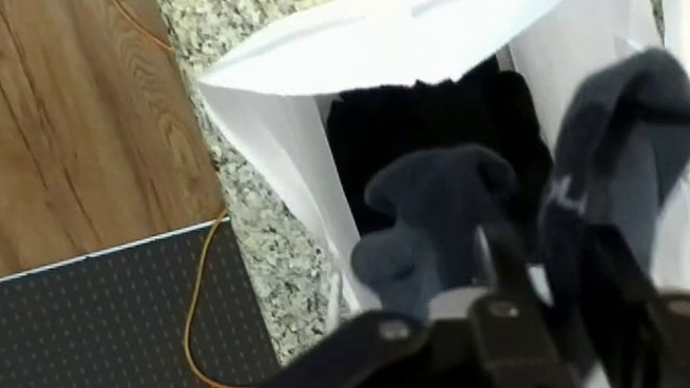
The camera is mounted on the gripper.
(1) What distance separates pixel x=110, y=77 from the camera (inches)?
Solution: 54.2 in.
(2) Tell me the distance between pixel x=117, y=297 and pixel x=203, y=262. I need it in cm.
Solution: approx 17.2 cm
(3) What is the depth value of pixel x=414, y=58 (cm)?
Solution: That's 24.0 cm.
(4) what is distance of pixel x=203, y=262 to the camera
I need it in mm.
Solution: 1464 mm from the camera.
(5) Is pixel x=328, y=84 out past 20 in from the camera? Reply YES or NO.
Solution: NO
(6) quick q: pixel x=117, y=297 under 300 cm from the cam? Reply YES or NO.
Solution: YES
